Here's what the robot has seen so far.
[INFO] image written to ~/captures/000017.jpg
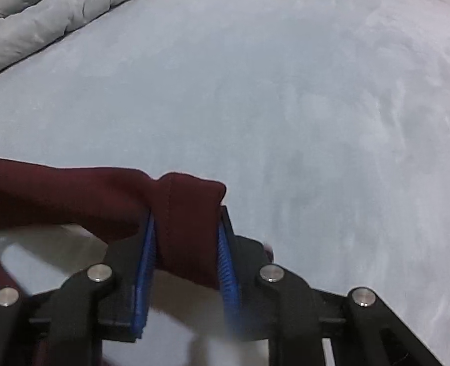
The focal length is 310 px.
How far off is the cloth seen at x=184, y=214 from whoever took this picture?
119 mm

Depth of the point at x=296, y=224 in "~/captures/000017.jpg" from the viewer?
295 mm

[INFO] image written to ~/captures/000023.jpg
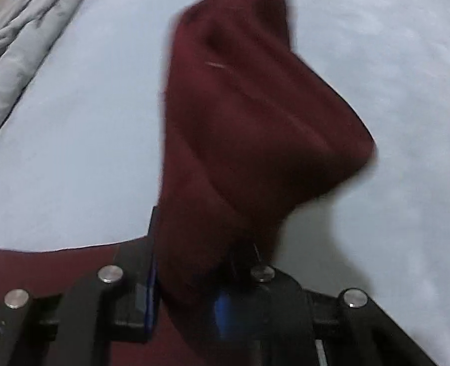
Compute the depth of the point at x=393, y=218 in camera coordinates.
203 mm

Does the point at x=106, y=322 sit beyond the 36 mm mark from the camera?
Yes

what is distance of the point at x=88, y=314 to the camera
65 mm

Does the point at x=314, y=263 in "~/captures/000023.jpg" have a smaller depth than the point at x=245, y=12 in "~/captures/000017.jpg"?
Yes

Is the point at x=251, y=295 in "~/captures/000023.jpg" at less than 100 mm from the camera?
Yes

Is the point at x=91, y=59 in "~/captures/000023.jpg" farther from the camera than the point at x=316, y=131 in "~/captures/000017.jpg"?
Yes

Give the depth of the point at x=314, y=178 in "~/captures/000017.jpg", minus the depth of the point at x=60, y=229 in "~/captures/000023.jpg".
-67 mm

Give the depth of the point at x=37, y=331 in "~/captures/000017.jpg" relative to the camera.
65 mm

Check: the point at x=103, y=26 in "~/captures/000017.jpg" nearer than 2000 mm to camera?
Yes

